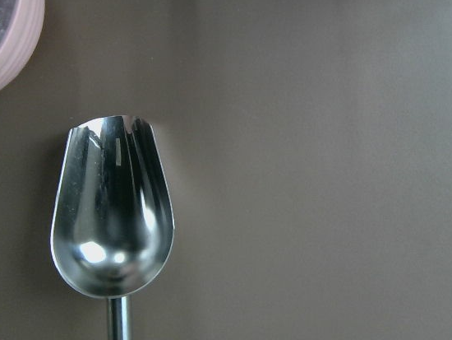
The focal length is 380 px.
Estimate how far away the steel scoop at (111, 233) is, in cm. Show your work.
Physical size ≈ 14.6 cm
Opposite edges: (102, 297), (130, 117)
Size in the image = sqrt((130 - 102)^2 + (297 - 117)^2) = 182 px
Distance from the camera = focal length * physical size / size in the image = 380 * 14.6 / 182 = 30.5 cm
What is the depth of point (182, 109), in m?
0.339
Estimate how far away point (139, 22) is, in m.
0.339
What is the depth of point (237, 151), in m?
0.340
